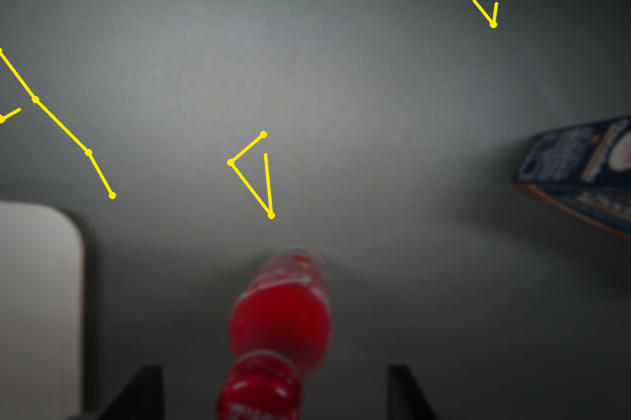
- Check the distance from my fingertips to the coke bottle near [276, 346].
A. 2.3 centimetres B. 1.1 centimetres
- B. 1.1 centimetres
